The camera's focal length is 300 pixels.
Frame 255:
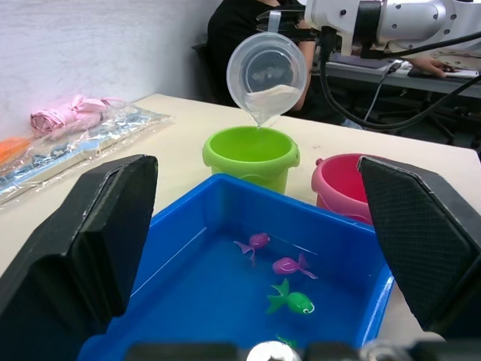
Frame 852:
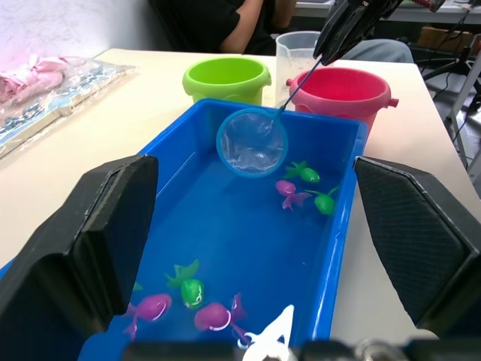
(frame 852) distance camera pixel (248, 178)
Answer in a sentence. The camera is 326 millimeters from pixel (248, 178).
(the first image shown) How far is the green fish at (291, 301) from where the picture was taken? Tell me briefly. About 249 millimeters.
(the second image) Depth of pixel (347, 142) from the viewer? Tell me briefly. 287 millimeters from the camera.
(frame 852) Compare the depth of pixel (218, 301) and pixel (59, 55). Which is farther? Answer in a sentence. That would be pixel (59, 55).
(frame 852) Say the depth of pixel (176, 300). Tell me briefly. 212 millimeters from the camera.
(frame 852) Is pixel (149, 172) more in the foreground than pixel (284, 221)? Yes.
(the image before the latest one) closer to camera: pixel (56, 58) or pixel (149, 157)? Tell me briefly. Going with pixel (149, 157).
